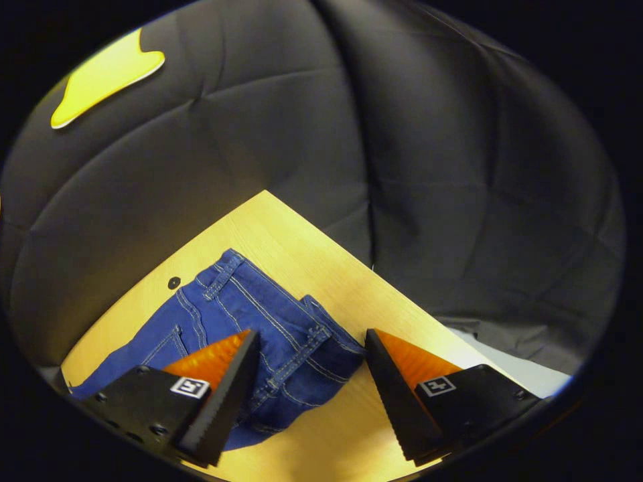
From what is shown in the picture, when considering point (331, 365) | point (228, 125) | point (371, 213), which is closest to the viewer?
point (331, 365)

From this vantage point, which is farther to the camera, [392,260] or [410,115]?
[392,260]

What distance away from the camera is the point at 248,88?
0.220m

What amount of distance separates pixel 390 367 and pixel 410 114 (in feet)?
1.234

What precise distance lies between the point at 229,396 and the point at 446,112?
1.411 ft

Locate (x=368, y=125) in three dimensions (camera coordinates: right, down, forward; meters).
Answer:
(0.090, -0.241, 0.338)

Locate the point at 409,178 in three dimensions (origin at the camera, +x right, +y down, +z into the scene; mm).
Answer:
(165, -132, 362)

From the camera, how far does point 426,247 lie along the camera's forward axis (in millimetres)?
446

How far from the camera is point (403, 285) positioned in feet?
1.879

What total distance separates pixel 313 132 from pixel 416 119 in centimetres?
17.7

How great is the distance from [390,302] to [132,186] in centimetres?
34.9

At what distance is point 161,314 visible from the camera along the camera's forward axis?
6.86 inches

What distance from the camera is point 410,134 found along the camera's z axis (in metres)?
0.301

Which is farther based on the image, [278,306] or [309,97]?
[309,97]

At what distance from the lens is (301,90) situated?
264mm

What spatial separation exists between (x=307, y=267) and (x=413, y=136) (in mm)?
300

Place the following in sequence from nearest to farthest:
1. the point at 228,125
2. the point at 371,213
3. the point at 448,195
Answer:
the point at 228,125 → the point at 448,195 → the point at 371,213

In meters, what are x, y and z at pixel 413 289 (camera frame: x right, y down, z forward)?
(0.266, 0.155, 0.562)

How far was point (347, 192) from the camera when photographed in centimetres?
43.7

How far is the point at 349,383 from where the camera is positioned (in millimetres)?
122

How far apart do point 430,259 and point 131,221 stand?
594mm

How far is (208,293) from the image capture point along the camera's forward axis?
175mm

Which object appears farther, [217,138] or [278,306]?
[217,138]
